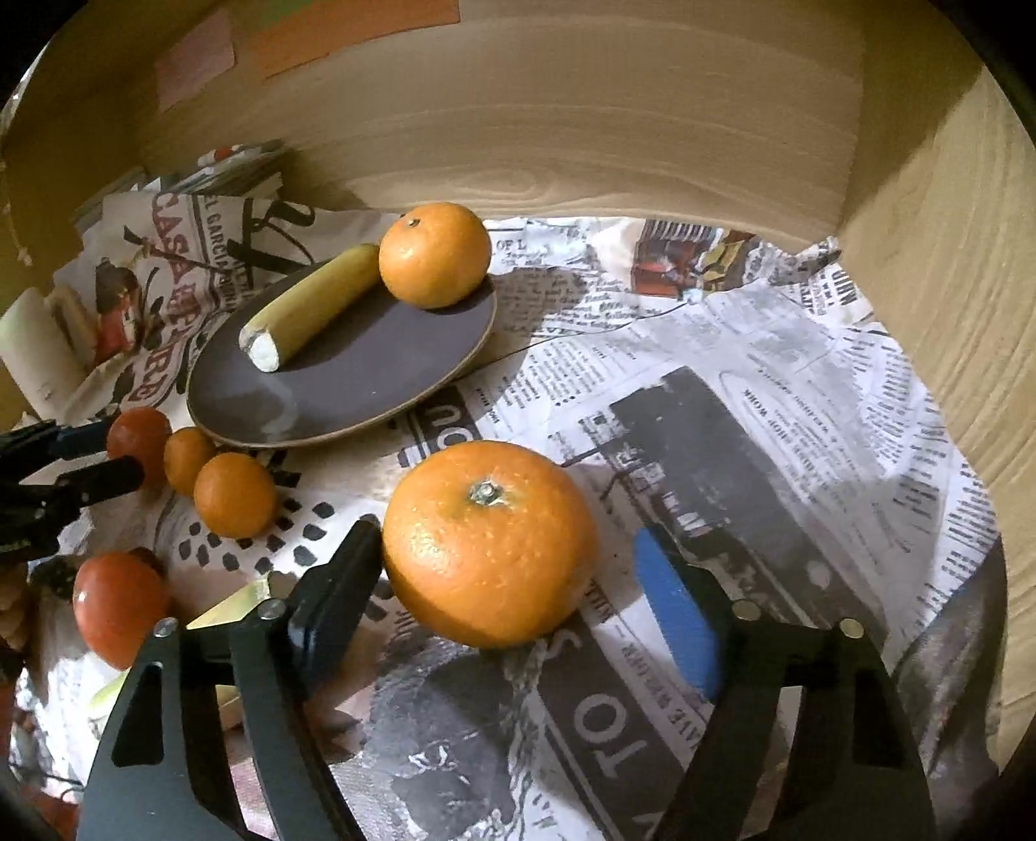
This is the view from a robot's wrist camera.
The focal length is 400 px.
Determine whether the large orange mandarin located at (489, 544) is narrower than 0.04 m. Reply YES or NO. NO
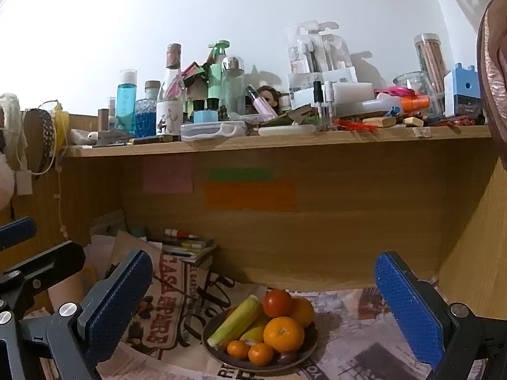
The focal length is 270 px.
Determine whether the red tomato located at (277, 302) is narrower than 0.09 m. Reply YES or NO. YES
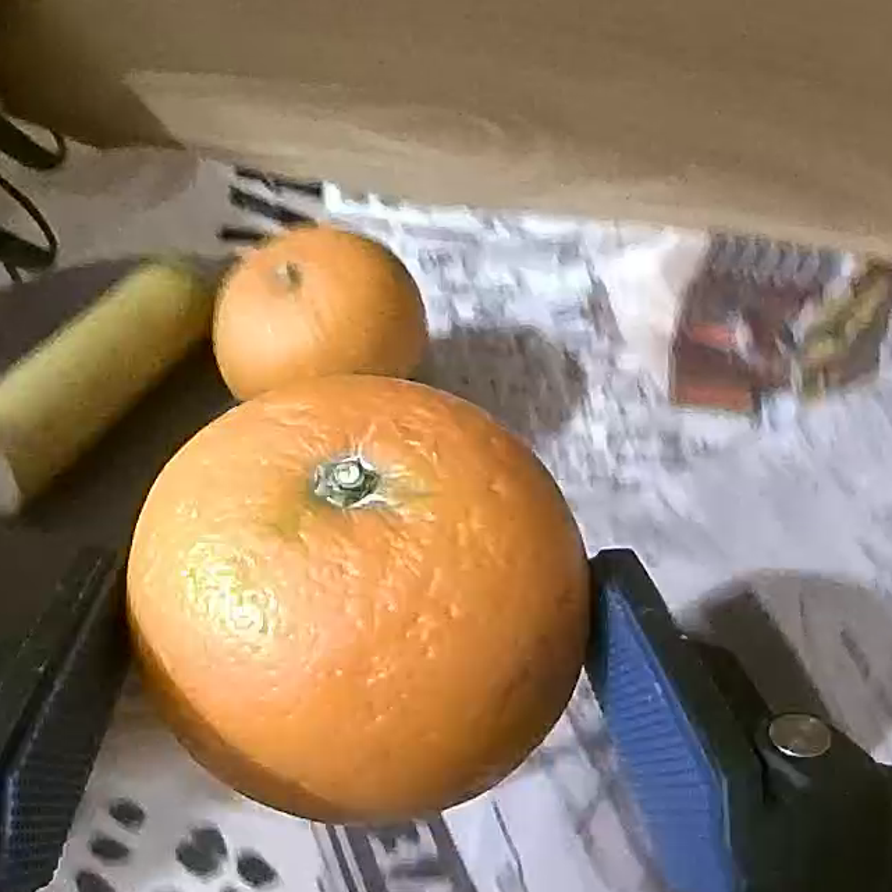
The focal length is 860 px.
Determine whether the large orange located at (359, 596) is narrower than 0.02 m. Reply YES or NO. NO
